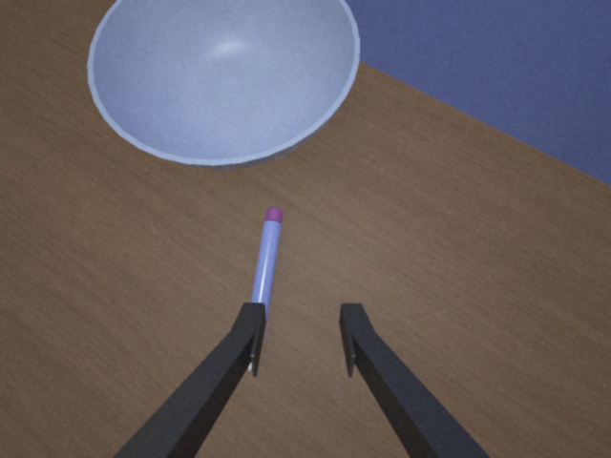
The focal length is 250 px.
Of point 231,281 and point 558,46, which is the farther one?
point 558,46

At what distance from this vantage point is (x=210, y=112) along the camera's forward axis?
18.0 cm

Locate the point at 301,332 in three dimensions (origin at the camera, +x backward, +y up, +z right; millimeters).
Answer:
(-145, -61, -3)

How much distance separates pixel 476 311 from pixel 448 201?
70mm

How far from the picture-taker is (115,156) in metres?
0.176

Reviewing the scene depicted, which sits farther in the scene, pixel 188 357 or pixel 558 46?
pixel 558 46

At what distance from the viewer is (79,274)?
0.155m

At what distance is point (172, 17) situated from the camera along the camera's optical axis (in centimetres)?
17.1

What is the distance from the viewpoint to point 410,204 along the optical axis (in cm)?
16.5

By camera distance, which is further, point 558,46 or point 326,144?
point 558,46

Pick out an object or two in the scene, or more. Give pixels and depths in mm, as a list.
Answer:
- marker [267,260]: 145 mm
- bowl [222,75]: 188 mm

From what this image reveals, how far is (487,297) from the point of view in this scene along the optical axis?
0.489ft

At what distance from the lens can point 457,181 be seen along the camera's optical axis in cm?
16.8

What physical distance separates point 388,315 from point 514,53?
1.676 feet

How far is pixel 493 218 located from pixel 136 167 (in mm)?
247

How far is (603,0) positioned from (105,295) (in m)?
0.614

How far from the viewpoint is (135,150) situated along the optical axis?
0.177 m

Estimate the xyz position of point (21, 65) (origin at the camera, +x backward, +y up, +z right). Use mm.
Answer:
(-198, 132, -229)
